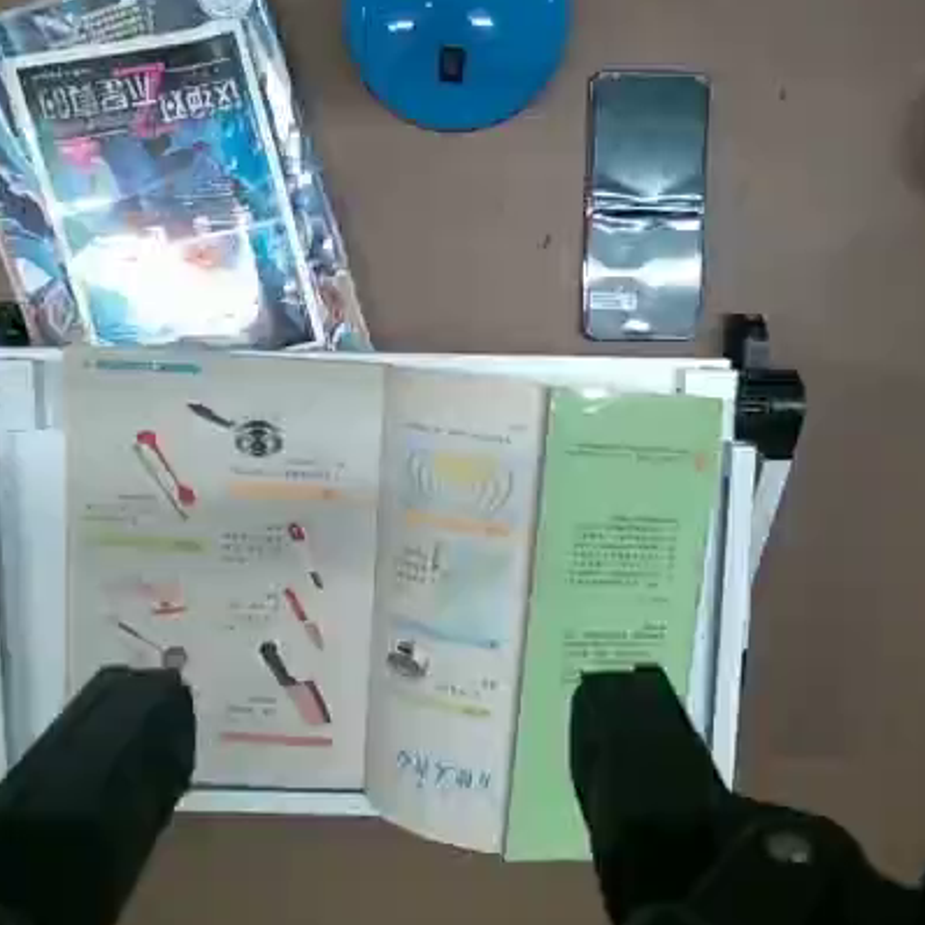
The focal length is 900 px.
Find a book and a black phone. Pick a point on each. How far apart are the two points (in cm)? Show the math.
Book: pixel (379, 561), depth ≈ 47.1 cm
Black phone: pixel (649, 117), depth ≈ 56.0 cm
Gap across the image ≈ 30.8 cm
Depth gap = 56.0 - 47.1 = 8.9 cm
Straight-line distance = √(gap across the image² + depth gap²) = √(30.8² + 8.9²) = 32.1 cm
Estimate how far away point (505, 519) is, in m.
0.434
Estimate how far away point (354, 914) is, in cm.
64.5
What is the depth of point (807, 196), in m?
0.571
